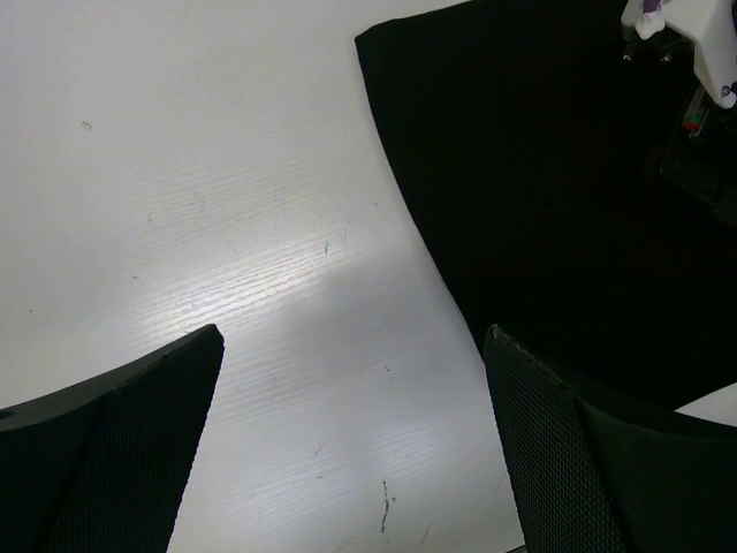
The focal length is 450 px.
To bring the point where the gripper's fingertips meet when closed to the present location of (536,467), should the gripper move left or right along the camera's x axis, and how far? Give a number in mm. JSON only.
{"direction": "right", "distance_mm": 44}

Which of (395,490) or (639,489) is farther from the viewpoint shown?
(395,490)

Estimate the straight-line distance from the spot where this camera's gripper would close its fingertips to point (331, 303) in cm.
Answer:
19.0

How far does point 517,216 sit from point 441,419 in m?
0.166

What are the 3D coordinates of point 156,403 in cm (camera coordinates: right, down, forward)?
(-4.8, 2.8, 10.2)

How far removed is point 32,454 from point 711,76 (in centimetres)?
31.8

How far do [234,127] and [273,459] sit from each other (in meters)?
0.247

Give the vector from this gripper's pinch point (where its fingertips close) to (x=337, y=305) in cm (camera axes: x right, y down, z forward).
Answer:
(-1.7, 0.2, 18.9)

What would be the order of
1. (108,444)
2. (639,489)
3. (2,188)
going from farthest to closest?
(2,188) → (108,444) → (639,489)

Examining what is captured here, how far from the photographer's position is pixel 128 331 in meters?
0.326

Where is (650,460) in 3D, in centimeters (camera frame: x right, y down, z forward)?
(3.8, 2.4, 6.0)

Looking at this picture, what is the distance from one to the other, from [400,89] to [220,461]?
0.308 m

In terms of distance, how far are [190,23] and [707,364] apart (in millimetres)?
481

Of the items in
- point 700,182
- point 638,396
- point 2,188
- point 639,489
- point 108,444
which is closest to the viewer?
point 639,489

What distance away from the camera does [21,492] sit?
0.207ft

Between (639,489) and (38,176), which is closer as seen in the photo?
(639,489)

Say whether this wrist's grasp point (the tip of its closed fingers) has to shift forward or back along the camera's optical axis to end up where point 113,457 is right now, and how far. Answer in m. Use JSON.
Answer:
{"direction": "back", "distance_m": 0.064}

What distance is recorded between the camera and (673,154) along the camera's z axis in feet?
0.873

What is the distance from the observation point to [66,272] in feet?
1.057

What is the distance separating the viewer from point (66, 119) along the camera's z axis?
32.3 cm

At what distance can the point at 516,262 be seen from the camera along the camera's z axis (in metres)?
0.345

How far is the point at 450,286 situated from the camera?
343 mm

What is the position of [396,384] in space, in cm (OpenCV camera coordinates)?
(2.1, 7.8, 34.2)

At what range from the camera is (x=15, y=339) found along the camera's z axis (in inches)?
12.57

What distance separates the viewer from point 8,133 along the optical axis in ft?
1.048

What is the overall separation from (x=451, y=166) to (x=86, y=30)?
284mm

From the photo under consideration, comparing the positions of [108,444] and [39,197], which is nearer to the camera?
[108,444]
